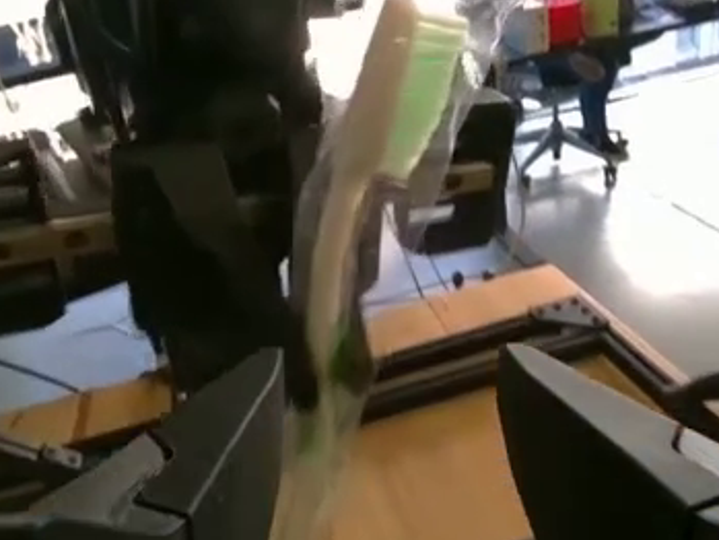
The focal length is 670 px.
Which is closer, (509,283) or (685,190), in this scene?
(509,283)

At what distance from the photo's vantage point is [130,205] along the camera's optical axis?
175mm

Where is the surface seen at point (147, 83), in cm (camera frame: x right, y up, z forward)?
(-6.5, 5.7, 20.0)

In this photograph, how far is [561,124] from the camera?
322.0 cm

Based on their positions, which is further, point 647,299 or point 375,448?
point 647,299

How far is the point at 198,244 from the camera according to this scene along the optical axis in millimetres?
168

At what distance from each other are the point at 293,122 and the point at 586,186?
3.01 meters

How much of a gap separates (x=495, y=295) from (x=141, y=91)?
616 millimetres

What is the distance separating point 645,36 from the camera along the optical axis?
213.3 cm

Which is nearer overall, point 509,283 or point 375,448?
point 375,448

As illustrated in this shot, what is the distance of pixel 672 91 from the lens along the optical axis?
3901 millimetres

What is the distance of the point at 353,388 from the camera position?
148 millimetres

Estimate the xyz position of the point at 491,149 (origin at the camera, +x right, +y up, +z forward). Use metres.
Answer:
(0.044, 0.041, 0.227)

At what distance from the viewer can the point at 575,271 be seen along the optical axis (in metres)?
2.39

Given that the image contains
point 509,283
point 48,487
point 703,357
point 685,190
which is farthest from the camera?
point 685,190

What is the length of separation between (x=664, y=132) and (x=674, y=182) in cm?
65.2

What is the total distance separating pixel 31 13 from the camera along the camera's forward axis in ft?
10.11

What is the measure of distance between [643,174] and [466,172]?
121.27 inches

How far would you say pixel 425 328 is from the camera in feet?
2.41

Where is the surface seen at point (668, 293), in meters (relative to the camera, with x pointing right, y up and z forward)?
(1.000, -0.075, 2.188)

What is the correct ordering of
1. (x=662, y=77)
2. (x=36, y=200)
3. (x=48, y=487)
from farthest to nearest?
(x=662, y=77) → (x=48, y=487) → (x=36, y=200)

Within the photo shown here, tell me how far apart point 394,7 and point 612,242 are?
261.1cm

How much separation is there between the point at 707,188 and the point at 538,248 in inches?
32.36
